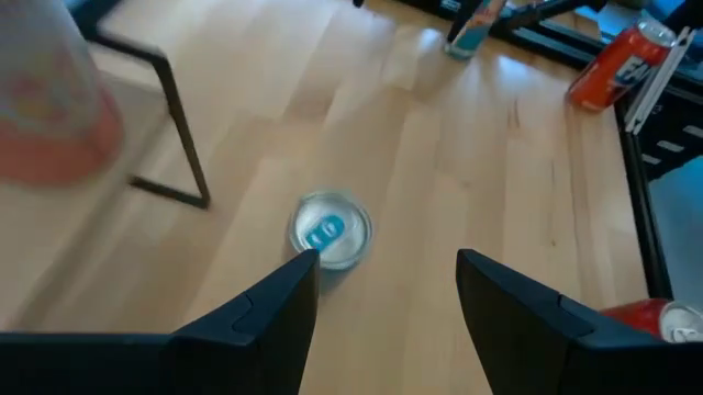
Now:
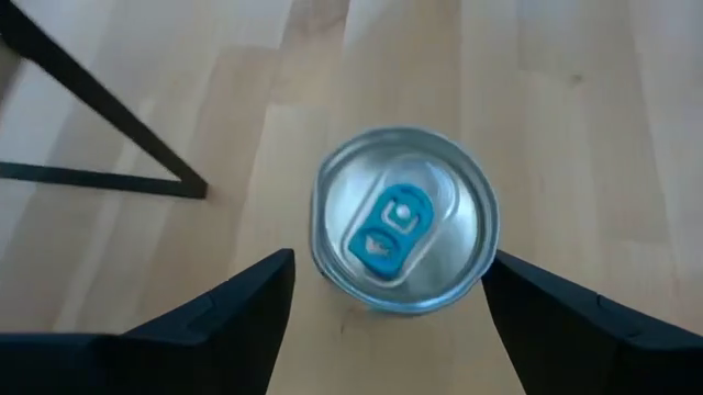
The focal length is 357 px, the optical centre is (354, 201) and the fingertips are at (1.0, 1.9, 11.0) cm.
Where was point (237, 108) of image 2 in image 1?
[242, 155]
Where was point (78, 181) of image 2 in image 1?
[127, 180]
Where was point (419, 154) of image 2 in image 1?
[345, 202]
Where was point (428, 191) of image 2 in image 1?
[345, 219]
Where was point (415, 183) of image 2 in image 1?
[341, 214]
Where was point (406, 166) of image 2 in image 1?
[339, 206]
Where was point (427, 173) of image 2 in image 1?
[347, 211]
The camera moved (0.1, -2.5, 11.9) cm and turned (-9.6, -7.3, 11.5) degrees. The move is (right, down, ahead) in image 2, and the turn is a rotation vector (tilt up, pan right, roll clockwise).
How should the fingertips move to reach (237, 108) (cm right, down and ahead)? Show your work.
In image 1: (242, 155)
Lens distortion: small
Without the rotation = (242, 155) rotated by (9.6, 7.3, -11.5) degrees = (275, 114)
Disparity in x = 275 - 237 = 38 px
Pixels from centre = 275 - 354 = -79 px
Depth = (focal length * move right - pixels from centre * move ahead) / disparity = (357 * 0.1 - (-79) * 11.9) / 38 = (35.7 - (-940.1)) / 38 = 975.8 / 38 = 25.7 cm
Right of the camera = (x - centre x) * depth / focal length = (237 - 354) * 25.7 / 357 = -8.4 cm
Down from the camera = (y - centre y) * depth / focal length = (108 - 201) * 25.7 / 357 = -6.7 cm
Offset = (right, down, depth) - fingertips = (-8.4, -6.7, 25.7) - (1.0, 1.9, 11.0) = (-9.4, -8.6, 14.7) cm
Would closing now pinch that exact spot? no
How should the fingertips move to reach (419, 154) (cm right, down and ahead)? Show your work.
In image 1: (345, 202)
Lens distortion: small
Without the rotation = (345, 202) rotated by (9.6, 7.3, -11.5) degrees = (385, 139)
Disparity in x = 385 - 419 = -34 px
Pixels from centre = 385 - 354 = 31 px
Depth = (focal length * move right - pixels from centre * move ahead) / disparity = (357 * 0.1 - 31 * 11.9) / (-34) = (35.7 - 368.9) / (-34) = -333.2 / (-34) = 9.8 cm
Right of the camera = (x - centre x) * depth / focal length = (419 - 354) * 9.8 / 357 = 1.8 cm
Down from the camera = (y - centre y) * depth / focal length = (154 - 201) * 9.8 / 357 = -1.3 cm
Offset = (right, down, depth) - fingertips = (1.8, -1.3, 9.8) - (1.0, 1.9, 11.0) = (0.8, -3.2, -1.2) cm
Would closing now pinch that exact spot? no
